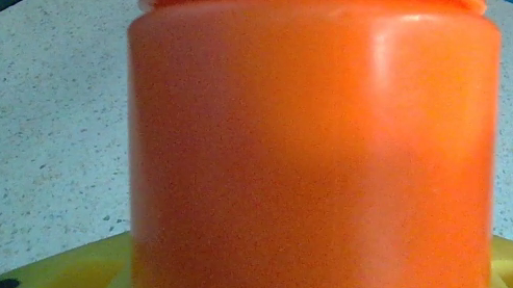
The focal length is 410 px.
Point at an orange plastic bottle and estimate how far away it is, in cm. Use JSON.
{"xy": [314, 46], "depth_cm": 4.7}
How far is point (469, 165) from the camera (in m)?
0.05
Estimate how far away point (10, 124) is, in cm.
32.4
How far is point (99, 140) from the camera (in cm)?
32.4
